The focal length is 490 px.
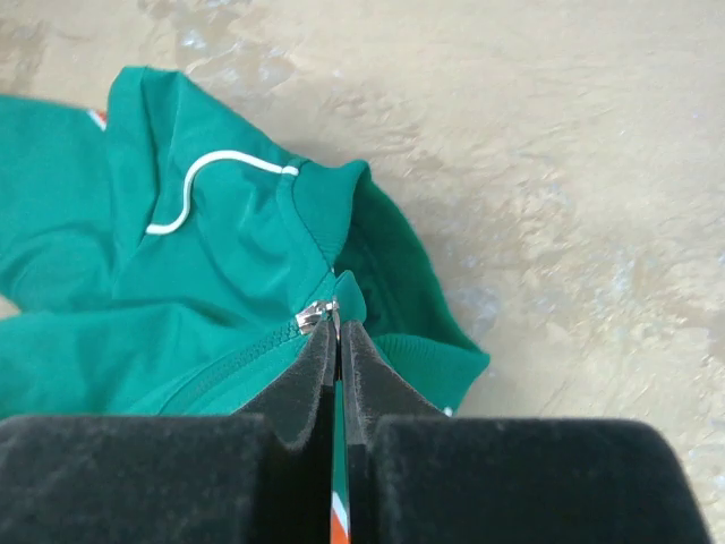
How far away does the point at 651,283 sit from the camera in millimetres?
276

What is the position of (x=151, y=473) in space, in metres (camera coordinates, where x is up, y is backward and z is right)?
(-0.013, -0.031, -0.014)

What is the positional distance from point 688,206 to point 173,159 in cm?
30.1

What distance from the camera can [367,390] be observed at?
9.1 centimetres

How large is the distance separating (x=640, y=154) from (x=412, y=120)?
0.136 metres

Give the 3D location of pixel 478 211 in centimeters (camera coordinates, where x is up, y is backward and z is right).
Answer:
(3.7, -30.2, 7.0)

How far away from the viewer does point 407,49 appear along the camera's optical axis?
13.09 inches

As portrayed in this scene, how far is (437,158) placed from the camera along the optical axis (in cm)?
31.4

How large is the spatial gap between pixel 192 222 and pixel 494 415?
21.3 centimetres

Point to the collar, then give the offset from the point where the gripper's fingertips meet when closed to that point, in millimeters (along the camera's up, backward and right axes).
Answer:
(331, 204), offset (52, -99, -9)

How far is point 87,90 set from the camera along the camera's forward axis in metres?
0.379

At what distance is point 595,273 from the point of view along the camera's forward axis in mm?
283

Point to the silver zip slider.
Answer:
(314,316)

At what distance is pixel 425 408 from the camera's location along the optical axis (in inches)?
3.27

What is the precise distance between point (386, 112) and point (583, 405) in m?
0.214

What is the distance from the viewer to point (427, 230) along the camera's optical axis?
1.003 feet

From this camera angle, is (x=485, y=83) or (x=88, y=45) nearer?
(x=485, y=83)
